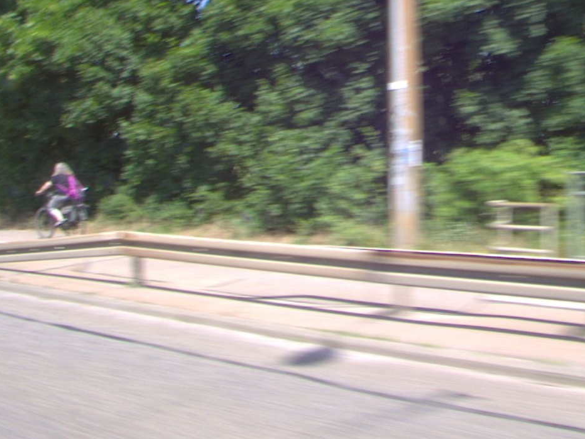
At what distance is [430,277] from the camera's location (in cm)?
575

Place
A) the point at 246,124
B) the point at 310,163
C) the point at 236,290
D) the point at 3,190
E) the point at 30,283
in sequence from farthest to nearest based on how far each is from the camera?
the point at 3,190 → the point at 246,124 → the point at 310,163 → the point at 30,283 → the point at 236,290

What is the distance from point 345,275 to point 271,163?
20.3 ft

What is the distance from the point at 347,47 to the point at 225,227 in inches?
173

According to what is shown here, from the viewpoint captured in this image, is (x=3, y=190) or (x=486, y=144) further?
(x=3, y=190)

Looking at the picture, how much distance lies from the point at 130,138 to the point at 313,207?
5490mm

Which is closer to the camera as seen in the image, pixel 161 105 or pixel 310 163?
pixel 310 163

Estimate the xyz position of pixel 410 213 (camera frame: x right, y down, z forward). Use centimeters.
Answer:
(204, -9, 1053)

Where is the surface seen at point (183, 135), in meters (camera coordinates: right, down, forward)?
(-2.37, -1.81, 14.21)

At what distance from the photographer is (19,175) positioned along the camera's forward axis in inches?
714

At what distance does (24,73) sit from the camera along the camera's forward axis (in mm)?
15321

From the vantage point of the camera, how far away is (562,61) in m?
9.82

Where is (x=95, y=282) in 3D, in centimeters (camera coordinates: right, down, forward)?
(-275, 83, 941)

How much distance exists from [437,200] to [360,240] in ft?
5.44

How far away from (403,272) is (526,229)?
5.88 m

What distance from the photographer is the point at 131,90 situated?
51.1 feet

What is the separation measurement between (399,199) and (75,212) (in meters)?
7.37

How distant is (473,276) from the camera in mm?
5475

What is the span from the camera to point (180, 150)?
14296mm

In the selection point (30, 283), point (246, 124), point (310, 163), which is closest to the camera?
point (30, 283)

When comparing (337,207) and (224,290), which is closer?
(224,290)

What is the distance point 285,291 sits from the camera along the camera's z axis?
26.4ft

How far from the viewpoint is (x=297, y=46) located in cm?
1294
